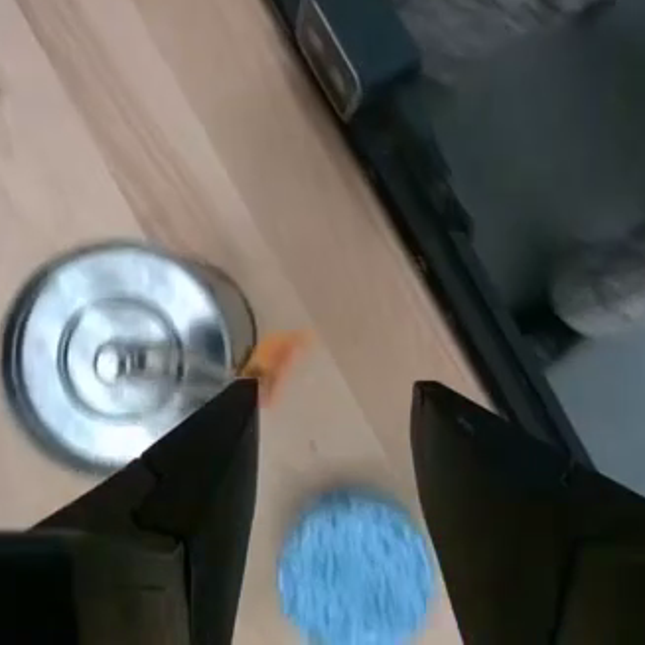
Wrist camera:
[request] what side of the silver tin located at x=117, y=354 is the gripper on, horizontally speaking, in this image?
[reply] right
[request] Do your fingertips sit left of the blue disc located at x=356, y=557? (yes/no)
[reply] Yes
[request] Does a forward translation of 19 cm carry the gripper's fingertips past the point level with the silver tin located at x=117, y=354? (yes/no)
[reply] Yes
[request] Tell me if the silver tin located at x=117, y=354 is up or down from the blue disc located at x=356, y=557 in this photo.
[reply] up
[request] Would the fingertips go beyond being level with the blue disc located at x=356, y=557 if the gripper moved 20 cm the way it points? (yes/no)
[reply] Yes
